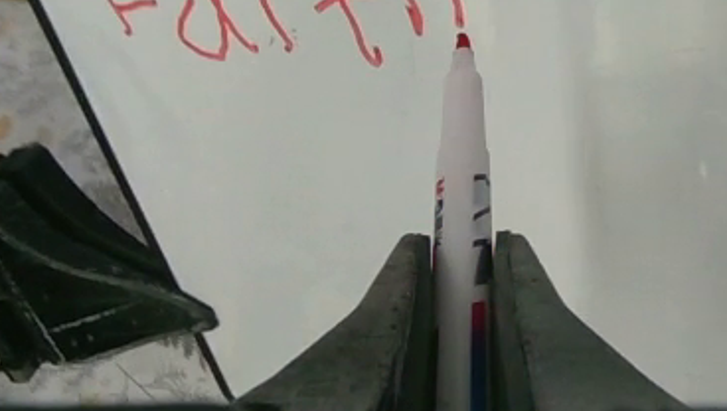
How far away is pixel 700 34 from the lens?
261mm

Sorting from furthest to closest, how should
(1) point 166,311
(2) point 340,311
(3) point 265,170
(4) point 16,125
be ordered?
(4) point 16,125
(1) point 166,311
(2) point 340,311
(3) point 265,170

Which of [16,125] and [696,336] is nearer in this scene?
[696,336]

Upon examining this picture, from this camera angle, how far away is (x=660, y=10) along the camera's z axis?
0.26 metres

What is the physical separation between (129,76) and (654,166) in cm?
21.7

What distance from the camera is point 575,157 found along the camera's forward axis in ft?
1.01

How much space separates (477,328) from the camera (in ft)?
0.39

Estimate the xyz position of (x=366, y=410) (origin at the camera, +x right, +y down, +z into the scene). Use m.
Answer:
(0.001, 0.018, 0.077)

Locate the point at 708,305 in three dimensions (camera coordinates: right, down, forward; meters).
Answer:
(0.135, 0.039, 0.324)

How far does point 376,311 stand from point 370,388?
0.02 meters

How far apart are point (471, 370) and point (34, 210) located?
0.37 metres

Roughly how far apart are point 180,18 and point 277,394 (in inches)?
10.92

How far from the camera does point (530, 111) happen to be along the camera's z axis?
0.992 feet

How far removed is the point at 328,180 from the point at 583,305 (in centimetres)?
11.7

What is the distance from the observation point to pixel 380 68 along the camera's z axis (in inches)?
12.43

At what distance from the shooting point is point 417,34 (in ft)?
0.99

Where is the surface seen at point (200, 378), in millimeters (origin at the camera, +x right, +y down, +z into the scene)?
(-95, 102, 532)

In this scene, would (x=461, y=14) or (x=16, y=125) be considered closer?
(x=461, y=14)

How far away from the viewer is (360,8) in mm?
304

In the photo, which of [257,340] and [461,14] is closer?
[461,14]

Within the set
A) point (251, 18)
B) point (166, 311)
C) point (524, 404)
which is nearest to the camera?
point (524, 404)

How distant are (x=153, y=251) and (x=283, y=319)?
0.07m

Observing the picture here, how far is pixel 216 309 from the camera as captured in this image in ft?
1.43
